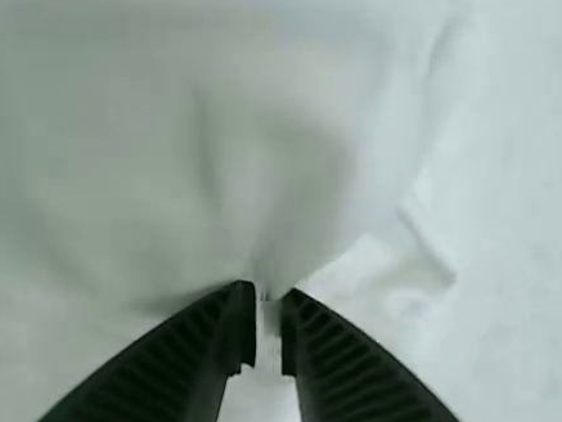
When you look at this picture and think about how far things are from the camera, which would you say is nearer, the surface at 554,344 or the surface at 134,420?
the surface at 134,420
Straight-line distance, the surface at 271,263 to the surface at 46,19?
approx. 7.0cm
depth of the surface at 46,19
approx. 12.0cm
Depth of the surface at 293,40 from the viewer?
approx. 12.1cm
